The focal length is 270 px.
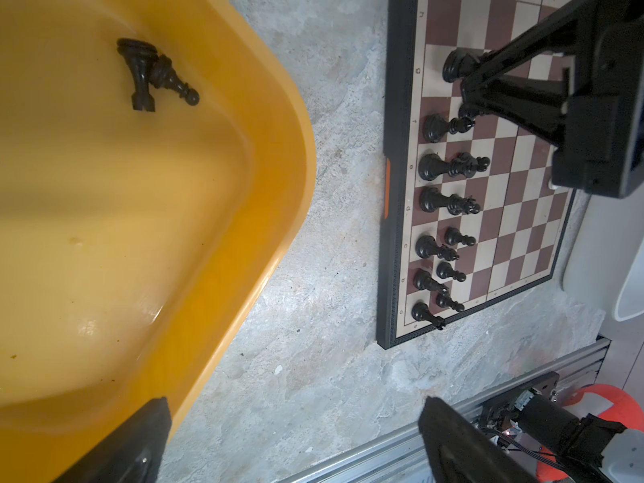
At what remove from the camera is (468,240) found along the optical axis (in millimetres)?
254

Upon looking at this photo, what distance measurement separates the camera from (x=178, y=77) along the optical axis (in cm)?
14.2

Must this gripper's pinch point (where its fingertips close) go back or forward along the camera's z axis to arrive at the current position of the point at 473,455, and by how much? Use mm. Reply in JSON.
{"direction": "back", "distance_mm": 21}

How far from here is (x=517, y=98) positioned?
0.590ft

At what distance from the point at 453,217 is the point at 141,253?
260mm

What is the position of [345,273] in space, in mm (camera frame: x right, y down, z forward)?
(19, 27, 242)

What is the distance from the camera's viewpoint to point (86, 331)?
149mm

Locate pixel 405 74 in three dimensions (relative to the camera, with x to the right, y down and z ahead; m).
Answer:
(0.058, -0.110, 0.206)

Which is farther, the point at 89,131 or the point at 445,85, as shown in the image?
the point at 445,85

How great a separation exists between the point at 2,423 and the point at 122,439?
160mm

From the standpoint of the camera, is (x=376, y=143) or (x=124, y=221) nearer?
(x=124, y=221)

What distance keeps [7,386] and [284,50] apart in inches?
9.89

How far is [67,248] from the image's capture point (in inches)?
5.35

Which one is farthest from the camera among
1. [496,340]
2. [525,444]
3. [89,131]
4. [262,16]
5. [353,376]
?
[525,444]

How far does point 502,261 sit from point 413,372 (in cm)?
15.8

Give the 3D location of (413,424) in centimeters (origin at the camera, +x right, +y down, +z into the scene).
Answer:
(11.7, 22.4, 35.3)

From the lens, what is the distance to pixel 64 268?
5.39 inches

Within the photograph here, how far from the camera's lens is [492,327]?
390mm

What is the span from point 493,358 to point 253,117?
1.475ft

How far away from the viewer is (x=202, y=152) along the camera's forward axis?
0.161 metres

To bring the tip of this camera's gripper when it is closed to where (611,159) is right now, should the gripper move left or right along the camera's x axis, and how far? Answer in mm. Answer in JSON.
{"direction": "right", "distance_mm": 130}

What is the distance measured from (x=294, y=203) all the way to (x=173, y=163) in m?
0.080

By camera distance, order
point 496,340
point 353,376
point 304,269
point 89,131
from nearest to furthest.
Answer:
point 89,131 < point 304,269 < point 353,376 < point 496,340

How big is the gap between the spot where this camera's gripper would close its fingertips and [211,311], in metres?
0.078

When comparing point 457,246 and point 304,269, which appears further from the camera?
point 457,246

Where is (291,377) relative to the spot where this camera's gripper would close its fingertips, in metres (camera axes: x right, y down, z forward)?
(-0.019, 0.061, 0.149)

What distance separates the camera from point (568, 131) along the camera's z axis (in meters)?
0.141
